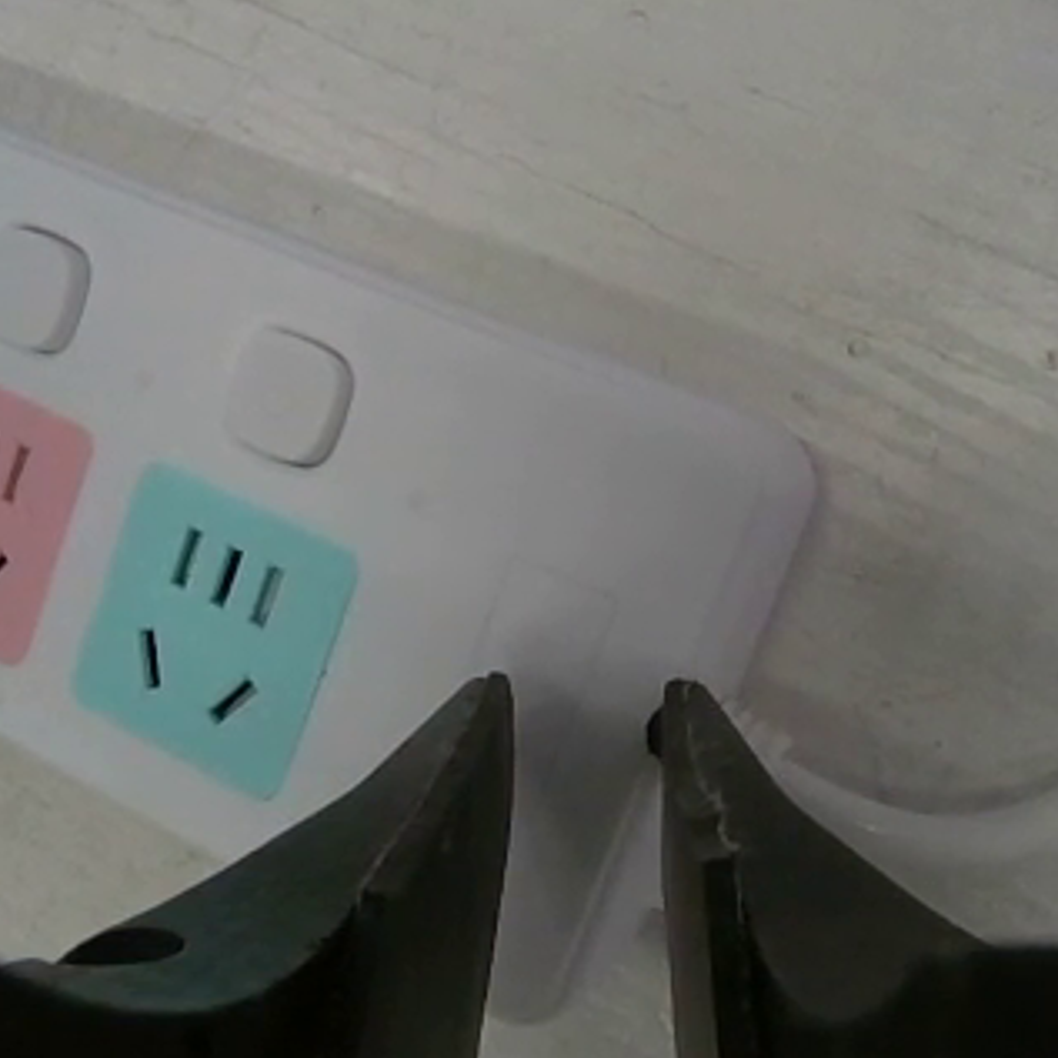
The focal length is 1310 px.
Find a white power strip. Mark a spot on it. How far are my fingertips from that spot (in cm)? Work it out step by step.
Where the fingertips would meet: pixel (583, 716), depth: about 14.9 cm
White power strip: pixel (188, 502), depth: about 16.6 cm
Ahead = object depth - fingertip depth = 16.6 - 14.9 = 1.7 cm
Right of the fingertips: about -5.1 cm
Down from the fingertips: about -2.5 cm
Total distance = sqrt(ahead^2 + right^2 + down^2) = sqrt(1.7^2 + (-5.1)^2 + (-2.5)^2) = 5.9 cm
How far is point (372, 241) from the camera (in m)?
0.192
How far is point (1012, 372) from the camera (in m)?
0.166
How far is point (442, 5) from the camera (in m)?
0.188
